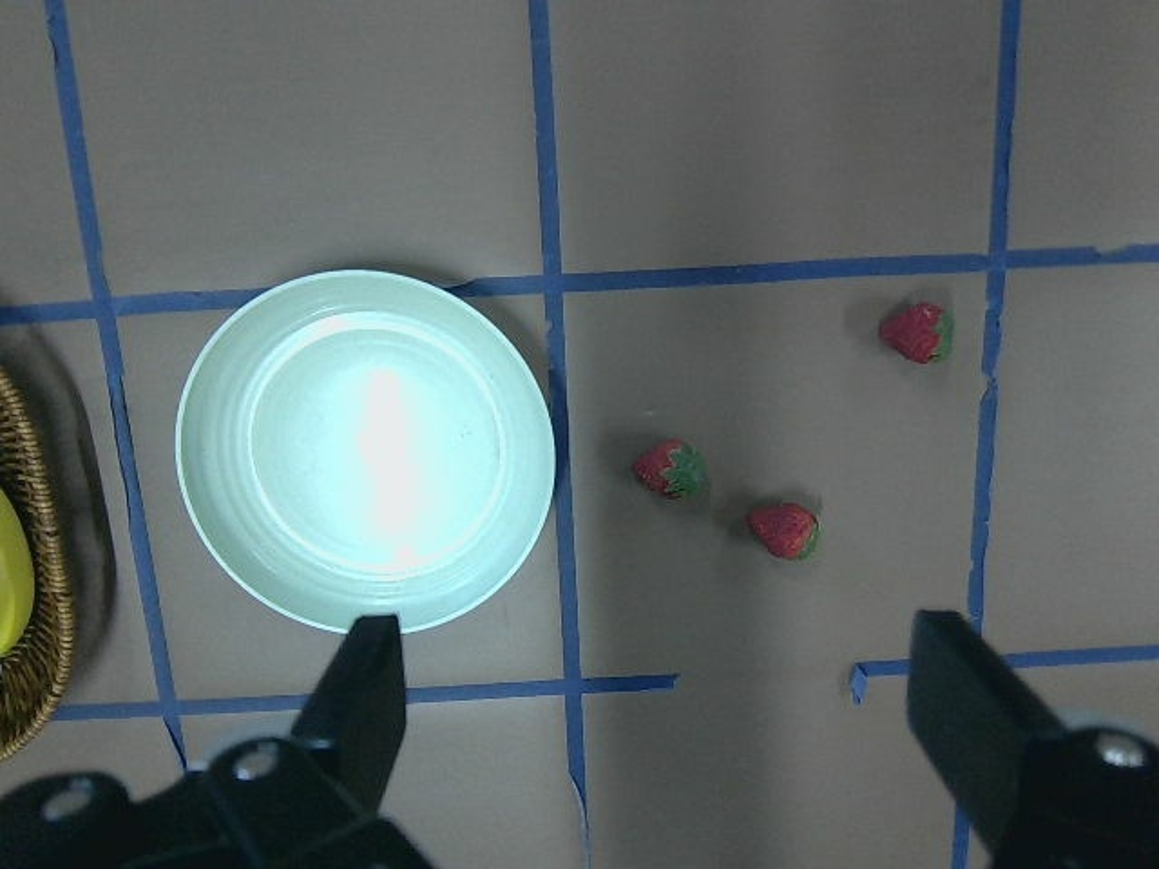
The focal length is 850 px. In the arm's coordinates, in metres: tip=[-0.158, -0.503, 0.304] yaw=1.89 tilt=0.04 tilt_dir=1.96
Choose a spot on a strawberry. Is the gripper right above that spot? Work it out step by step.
Strawberry: at (919, 334)
Going straight down, the gripper lands at: (603, 387)
Error right in the image ≈ 0.161 m
Error up in the image ≈ 0.029 m
Image right, in the arm's axes = (cos(yaw), sin(yaw)) = (cos(1.89), sin(1.89)) = (-0.314, 0.949)
Image up, in the arm's axes = (-sin(yaw), cos(yaw)) = (-0.949, -0.314)
Move = error right × image right + error up × image up = 0.161 × (-0.314, 0.949) + 0.029 × (-0.949, -0.314) = (-0.078, 0.144) m
Goal = tip + move = (-0.158, -0.503) + (-0.078, 0.144) = (-0.236, -0.359) m
Distance to move = √((-0.078)² + 0.144²) = 0.164 m
Lined up (within 0.02 m)? 0.164 ≥ 0.02, so no
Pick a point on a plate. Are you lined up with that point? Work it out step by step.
Plate: at (368, 448)
Going straight down, the gripper lands at: (603, 387)
Error right in the image ≈ -0.129 m
Error up in the image ≈ -0.029 m
Image right, in the arm's axes = (cos(yaw), sin(yaw)) = (cos(1.89), sin(1.89)) = (-0.314, 0.949)
Image up, in the arm's axes = (-sin(yaw), cos(yaw)) = (-0.949, -0.314)
Move = error right × image right + error up × image up = -0.129 × (-0.314, 0.949) + (-0.029) × (-0.949, -0.314) = (0.068, -0.113) m
Goal = tip + move = (-0.158, -0.503) + (0.068, -0.113) = (-0.090, -0.616) m
Distance to move = √(0.068² + (-0.113)²) = 0.132 m
Lined up (within 0.02 m)? 0.132 ≥ 0.02, so no
